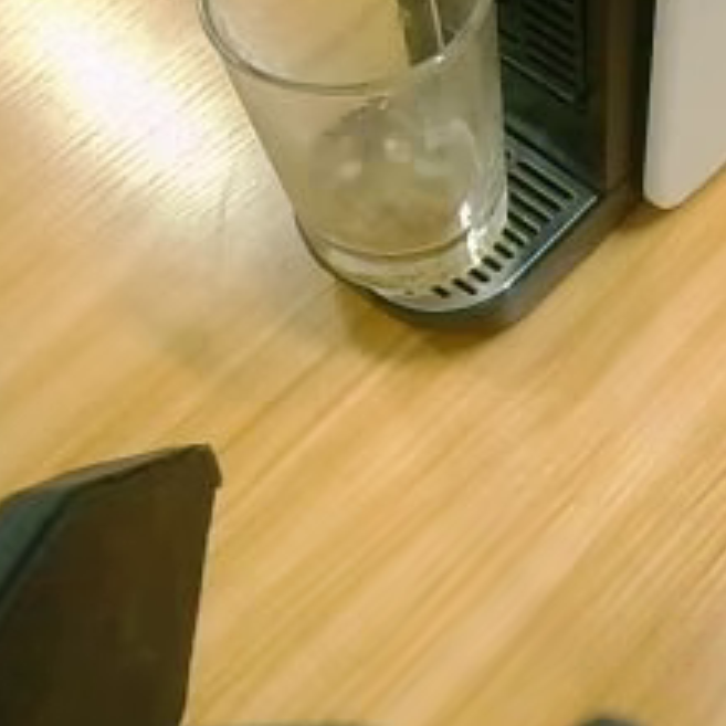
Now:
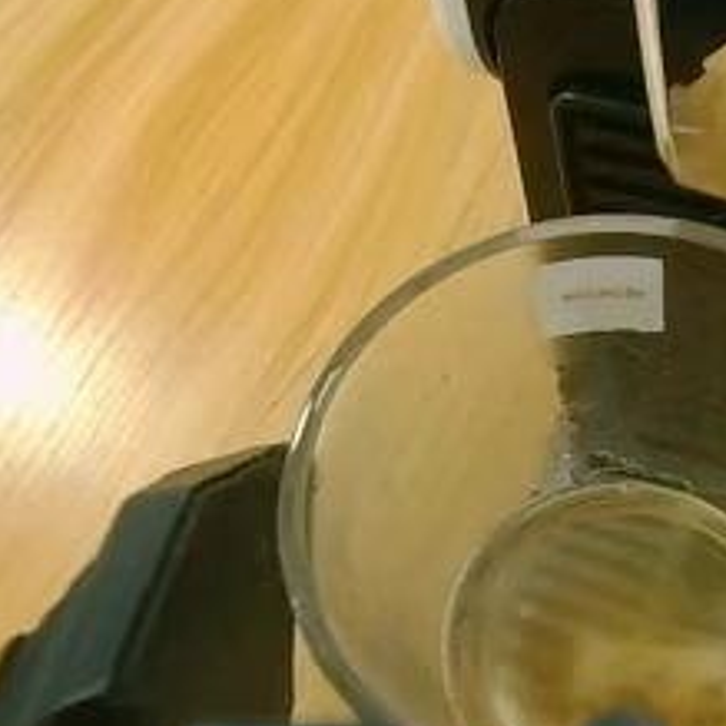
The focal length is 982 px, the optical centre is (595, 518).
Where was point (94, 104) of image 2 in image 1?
out of view
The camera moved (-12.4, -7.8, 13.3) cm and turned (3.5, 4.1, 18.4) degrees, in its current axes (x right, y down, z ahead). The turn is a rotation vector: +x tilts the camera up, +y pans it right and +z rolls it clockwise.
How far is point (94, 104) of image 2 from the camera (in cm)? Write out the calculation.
Match in image 1: out of view, so can't triangulate
Estimated depth ≈ 29.4 cm
